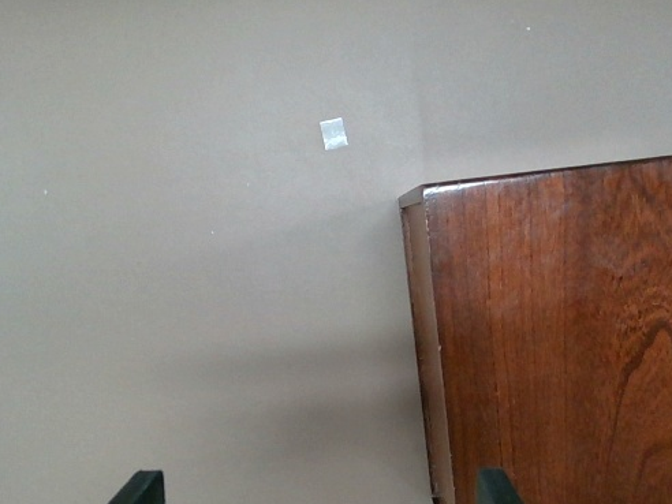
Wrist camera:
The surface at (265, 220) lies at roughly 22.4 inches from the camera.
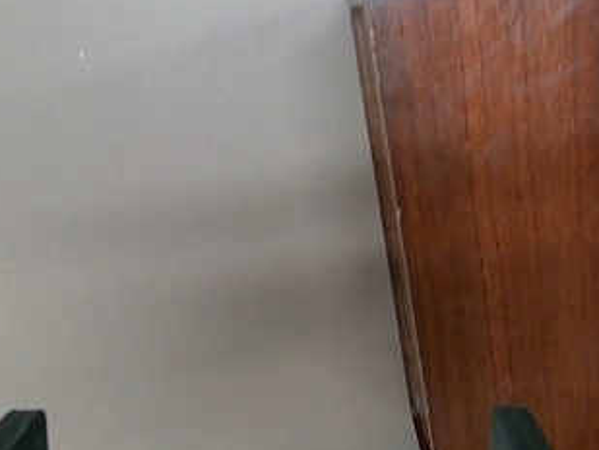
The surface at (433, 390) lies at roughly 15.3 inches from the camera.
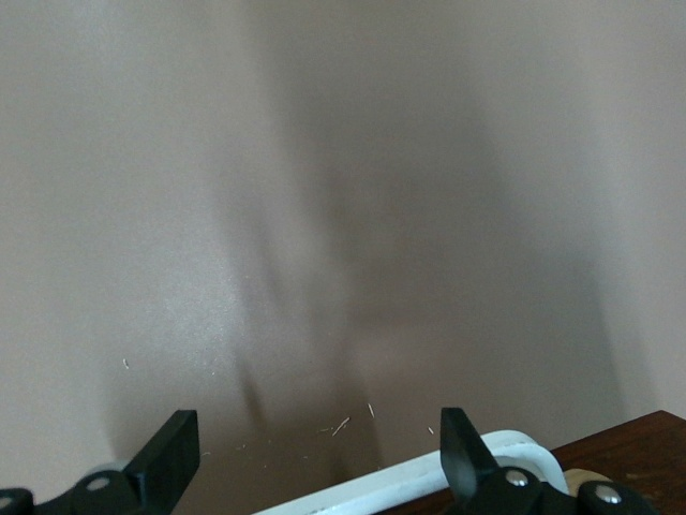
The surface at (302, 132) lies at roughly 11.0 inches from the camera.
